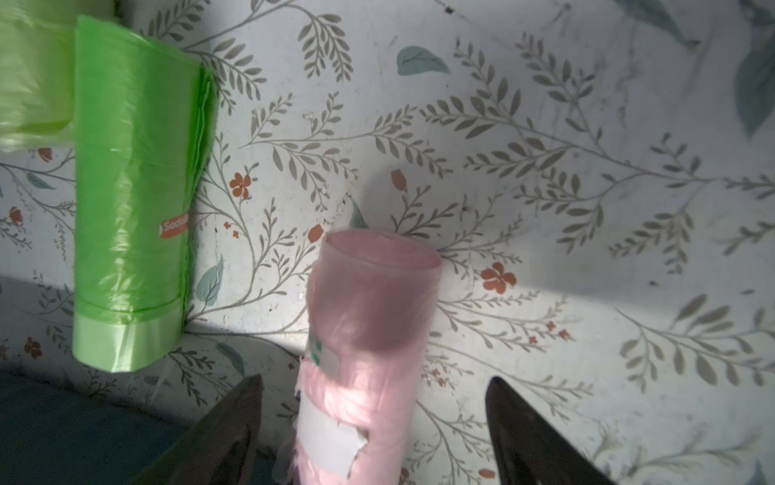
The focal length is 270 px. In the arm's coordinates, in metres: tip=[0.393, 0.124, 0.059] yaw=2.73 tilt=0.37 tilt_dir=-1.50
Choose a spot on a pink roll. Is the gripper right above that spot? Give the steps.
Pink roll: pixel (368, 336)
Going straight down, the gripper lands at: (378, 390)
Error right in the picture ~ -0.004 m
Error up in the picture ~ 0.019 m
Picture right, in the arm's axes = (cos(yaw), sin(yaw)) = (cos(2.73), sin(2.73)) = (-0.916, 0.400)
Picture up, in the arm's axes = (-sin(yaw), cos(yaw)) = (-0.400, -0.916)
Move = error right * picture right + error up * picture up = -0.004 * (-0.916, 0.400) + 0.019 * (-0.400, -0.916) = (-0.004, -0.019) m
New position = tip + move = (0.393, 0.124) + (-0.004, -0.019) = (0.389, 0.105) m
Distance to move = sqrt((-0.004)**2 + (-0.019)**2) = 0.019 m
Lined up (within 0.02 m)? 0.019 < 0.02, so yes
